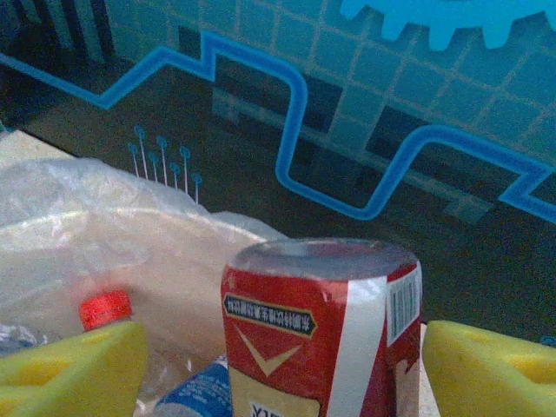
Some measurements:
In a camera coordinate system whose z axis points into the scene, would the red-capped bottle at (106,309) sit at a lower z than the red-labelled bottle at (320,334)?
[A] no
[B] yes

A

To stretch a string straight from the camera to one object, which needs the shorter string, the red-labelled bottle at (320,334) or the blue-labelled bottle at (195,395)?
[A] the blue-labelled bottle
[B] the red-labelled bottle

B

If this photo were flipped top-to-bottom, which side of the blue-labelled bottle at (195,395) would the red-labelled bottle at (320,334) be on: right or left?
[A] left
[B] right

B

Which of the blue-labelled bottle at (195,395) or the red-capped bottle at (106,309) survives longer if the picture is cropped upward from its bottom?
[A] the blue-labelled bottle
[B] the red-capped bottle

B

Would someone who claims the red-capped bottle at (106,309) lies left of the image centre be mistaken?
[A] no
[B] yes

A

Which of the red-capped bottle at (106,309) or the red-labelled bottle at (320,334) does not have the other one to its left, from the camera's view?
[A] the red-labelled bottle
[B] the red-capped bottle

B

